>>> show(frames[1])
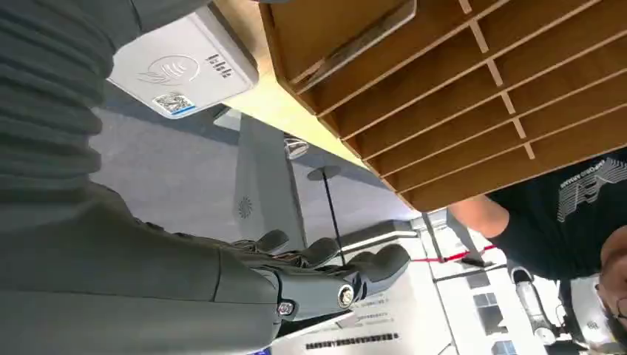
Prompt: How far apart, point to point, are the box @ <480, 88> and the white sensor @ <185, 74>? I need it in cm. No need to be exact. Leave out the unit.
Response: 19

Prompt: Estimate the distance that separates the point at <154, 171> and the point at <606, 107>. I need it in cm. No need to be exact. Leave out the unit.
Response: 215

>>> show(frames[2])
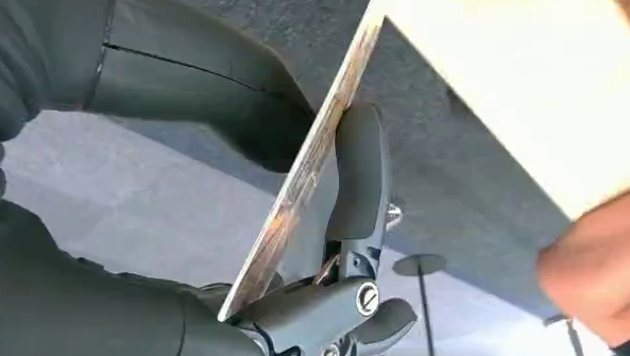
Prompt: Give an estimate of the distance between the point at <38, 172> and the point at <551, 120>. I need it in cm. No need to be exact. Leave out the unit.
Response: 172

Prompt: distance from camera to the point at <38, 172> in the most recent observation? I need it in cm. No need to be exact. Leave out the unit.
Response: 162

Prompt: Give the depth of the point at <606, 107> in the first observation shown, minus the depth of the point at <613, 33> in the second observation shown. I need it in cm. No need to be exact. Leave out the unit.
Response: -8

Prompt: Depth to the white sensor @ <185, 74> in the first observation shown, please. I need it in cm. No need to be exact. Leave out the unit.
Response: 21

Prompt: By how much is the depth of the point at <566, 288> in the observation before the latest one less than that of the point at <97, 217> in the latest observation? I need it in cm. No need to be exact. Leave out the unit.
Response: 39

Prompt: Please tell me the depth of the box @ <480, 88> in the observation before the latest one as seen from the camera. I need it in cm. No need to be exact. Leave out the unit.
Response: 19

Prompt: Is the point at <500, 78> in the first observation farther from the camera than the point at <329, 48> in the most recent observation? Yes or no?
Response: No

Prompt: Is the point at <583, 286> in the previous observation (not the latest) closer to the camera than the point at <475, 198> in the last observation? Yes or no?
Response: Yes

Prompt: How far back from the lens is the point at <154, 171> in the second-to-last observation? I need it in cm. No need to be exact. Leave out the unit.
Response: 200

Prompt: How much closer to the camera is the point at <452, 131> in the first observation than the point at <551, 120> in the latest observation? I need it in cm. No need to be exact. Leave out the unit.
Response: 12

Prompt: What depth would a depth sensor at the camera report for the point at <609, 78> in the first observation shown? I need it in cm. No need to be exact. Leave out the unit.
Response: 17

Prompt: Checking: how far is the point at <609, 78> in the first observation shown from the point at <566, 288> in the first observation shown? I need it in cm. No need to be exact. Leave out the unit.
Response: 180

